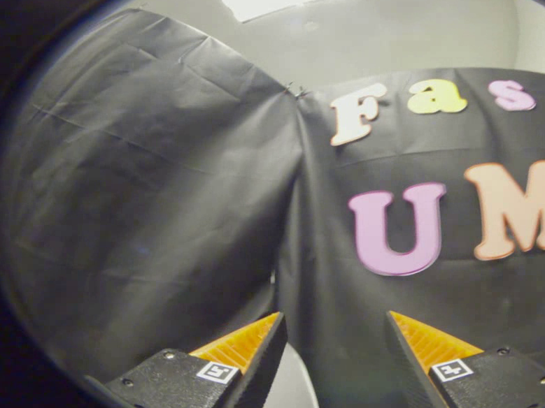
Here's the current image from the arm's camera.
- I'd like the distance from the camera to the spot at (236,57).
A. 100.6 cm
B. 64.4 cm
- A. 100.6 cm
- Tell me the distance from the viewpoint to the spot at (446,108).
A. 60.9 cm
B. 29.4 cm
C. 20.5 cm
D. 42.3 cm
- A. 60.9 cm
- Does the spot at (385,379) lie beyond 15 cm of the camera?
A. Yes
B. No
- A. Yes
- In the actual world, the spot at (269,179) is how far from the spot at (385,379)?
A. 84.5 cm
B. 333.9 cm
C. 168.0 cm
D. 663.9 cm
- A. 84.5 cm
